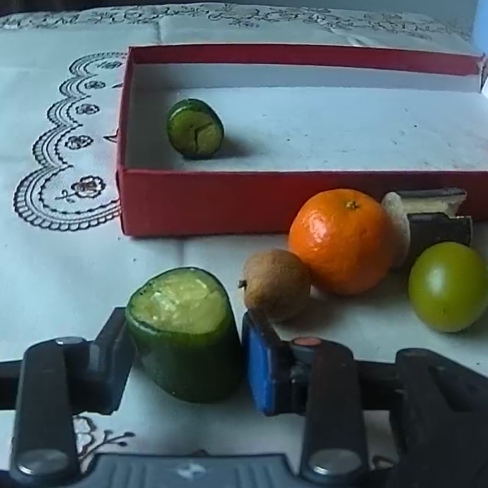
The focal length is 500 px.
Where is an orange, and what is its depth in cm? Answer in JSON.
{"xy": [339, 234], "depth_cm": 17.7}
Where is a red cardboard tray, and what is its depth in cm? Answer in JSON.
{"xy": [313, 119], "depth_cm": 32.1}
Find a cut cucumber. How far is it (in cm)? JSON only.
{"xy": [179, 316], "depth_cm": 13.3}
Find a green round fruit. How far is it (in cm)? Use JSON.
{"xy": [450, 286], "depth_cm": 15.8}
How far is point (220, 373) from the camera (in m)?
0.136
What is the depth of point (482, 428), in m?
0.061
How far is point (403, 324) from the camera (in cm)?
17.4
